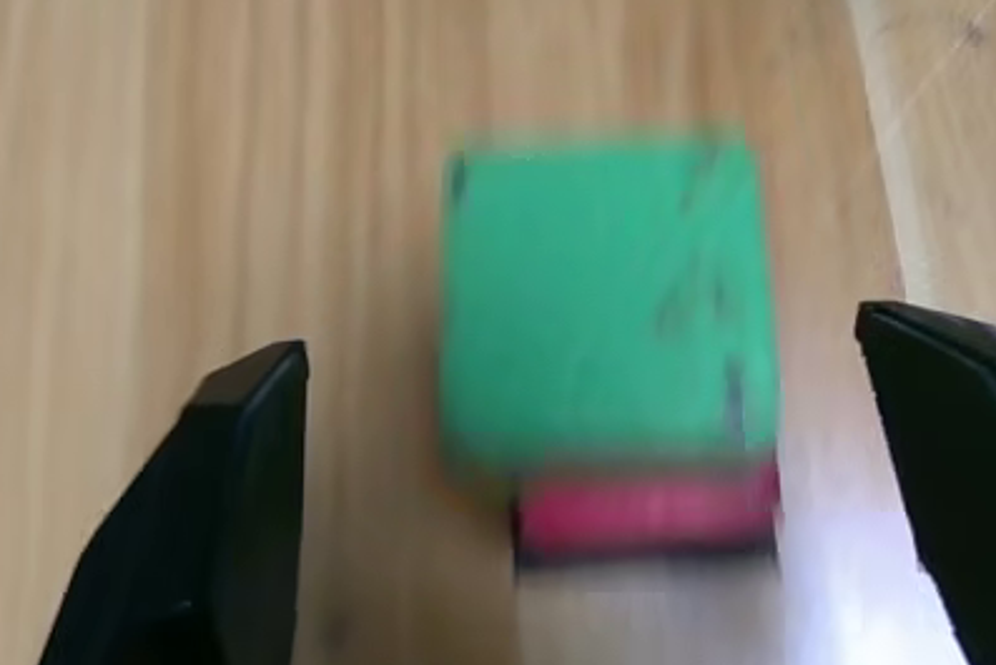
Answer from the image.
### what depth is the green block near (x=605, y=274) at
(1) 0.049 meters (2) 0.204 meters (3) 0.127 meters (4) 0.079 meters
(3)

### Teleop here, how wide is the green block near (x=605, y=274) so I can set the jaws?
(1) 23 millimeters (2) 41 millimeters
(2)

